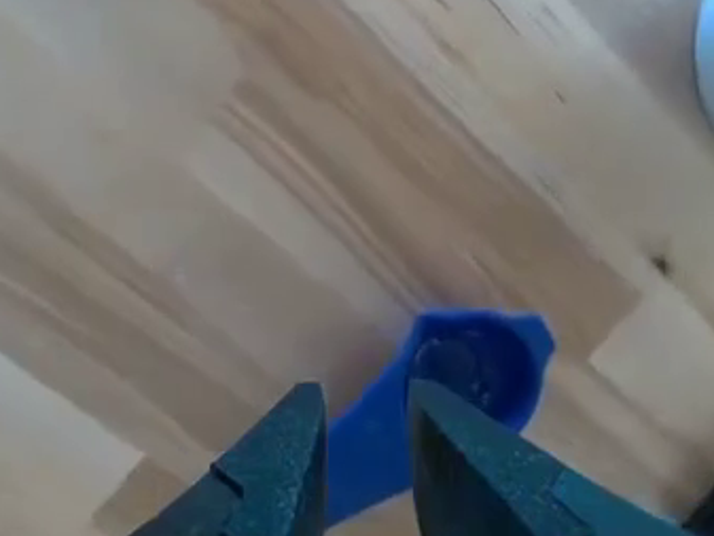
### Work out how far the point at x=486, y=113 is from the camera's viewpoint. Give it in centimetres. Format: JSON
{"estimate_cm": 25.5}

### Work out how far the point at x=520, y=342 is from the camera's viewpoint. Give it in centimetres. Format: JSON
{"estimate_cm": 24.6}

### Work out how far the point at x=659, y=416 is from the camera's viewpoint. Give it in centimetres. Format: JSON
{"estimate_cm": 29.1}

